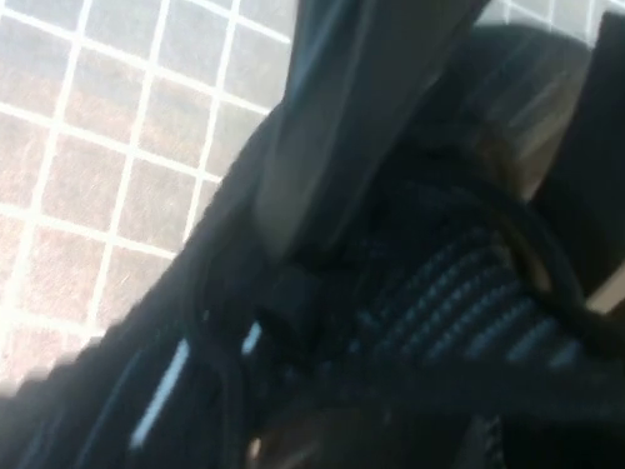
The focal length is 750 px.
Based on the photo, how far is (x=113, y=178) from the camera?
0.38 meters

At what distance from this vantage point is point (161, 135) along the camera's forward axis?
0.40m

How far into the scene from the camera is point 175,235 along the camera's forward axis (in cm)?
39.6

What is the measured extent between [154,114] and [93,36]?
49 millimetres

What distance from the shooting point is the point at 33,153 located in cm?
36.5

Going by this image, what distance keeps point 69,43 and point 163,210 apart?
9.7 centimetres

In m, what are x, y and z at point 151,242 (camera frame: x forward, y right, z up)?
(0.389, -0.084, -0.004)

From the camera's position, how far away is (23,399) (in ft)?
1.13

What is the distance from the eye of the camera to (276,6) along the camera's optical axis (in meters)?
0.45

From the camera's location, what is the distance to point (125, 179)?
1.269 feet

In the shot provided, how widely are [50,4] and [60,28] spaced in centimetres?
1.3

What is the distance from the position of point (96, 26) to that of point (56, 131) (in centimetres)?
6.1

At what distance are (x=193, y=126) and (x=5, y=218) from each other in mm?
111

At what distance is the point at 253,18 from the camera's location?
439 mm

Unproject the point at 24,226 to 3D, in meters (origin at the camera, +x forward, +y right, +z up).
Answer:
(0.358, -0.139, 0.004)

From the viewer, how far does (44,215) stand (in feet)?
1.19

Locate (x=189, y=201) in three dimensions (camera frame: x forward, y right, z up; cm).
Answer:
(40.3, -6.6, 1.8)

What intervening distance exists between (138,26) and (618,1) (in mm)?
395
